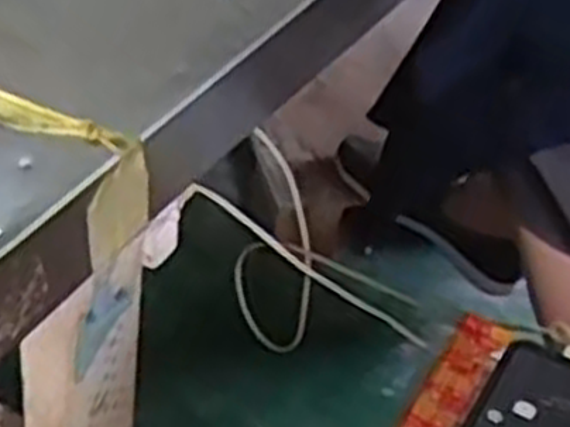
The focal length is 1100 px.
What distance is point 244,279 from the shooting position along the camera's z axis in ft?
3.56

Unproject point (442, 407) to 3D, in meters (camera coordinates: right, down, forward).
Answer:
(0.102, 0.127, 0.720)

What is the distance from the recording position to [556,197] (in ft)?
3.16

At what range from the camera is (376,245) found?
1.46 m

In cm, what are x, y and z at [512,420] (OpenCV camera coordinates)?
(14.2, 13.1, 70.1)

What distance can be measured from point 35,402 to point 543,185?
1.518 ft

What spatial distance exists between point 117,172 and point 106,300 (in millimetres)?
346

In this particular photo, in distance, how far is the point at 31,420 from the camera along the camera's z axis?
874mm

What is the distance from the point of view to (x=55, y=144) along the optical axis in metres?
0.48

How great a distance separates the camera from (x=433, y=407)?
2.361 ft

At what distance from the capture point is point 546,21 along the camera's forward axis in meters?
0.99

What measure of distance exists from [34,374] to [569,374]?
383 millimetres

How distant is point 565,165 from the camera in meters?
0.94

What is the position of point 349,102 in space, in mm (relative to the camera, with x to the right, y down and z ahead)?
(93, -163, 1630)

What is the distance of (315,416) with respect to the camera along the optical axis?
1.27 m
